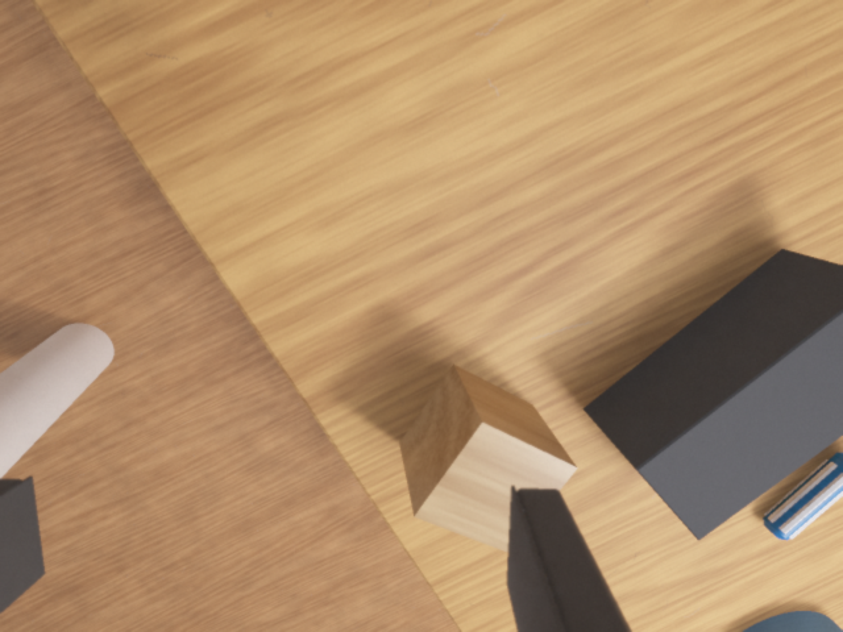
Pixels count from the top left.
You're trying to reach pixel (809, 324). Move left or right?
Right!

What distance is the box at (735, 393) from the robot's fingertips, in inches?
That's about 7.5 in.

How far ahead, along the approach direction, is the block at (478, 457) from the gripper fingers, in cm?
Close to 9.1 cm.

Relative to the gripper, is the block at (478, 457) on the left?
No.

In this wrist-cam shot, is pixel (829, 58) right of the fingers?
Yes.

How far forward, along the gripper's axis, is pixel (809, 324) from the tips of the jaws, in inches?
Estimated 4.3 in.

